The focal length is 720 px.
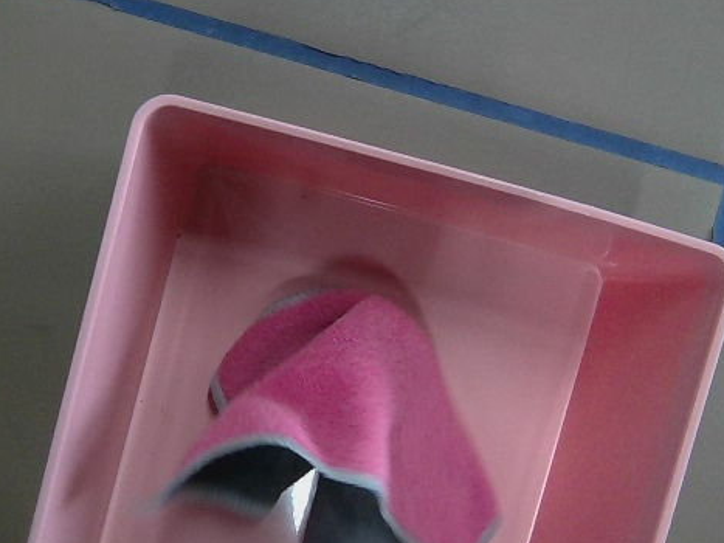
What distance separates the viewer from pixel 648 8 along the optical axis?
391mm

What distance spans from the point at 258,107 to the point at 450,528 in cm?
23.8

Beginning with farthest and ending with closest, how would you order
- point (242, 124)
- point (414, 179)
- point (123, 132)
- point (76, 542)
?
point (123, 132) > point (76, 542) > point (414, 179) > point (242, 124)

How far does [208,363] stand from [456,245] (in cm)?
14.5

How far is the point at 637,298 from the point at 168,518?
0.871 ft

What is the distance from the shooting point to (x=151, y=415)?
1.216 ft

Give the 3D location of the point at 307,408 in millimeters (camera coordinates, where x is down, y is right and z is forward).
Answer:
(61, -24, 317)

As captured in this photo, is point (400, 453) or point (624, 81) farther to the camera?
point (624, 81)

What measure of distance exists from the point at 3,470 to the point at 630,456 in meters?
0.312

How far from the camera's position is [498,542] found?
391 mm

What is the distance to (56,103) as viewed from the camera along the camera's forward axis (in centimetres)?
36.3

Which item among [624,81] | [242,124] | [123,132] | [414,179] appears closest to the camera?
[242,124]

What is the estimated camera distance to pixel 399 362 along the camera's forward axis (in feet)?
1.086

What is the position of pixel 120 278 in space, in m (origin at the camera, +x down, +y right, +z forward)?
(0.003, -0.097, 0.284)

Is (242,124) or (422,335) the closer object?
(242,124)

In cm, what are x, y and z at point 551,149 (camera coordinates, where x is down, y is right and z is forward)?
(-6.5, 10.1, 38.8)

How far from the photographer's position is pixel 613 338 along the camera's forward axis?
36.9 cm

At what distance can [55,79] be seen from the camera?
363 millimetres

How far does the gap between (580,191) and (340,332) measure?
159 mm

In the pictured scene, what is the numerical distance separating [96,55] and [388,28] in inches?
5.94

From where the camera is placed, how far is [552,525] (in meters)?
0.377

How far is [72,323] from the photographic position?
367 mm

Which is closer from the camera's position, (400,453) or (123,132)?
(400,453)
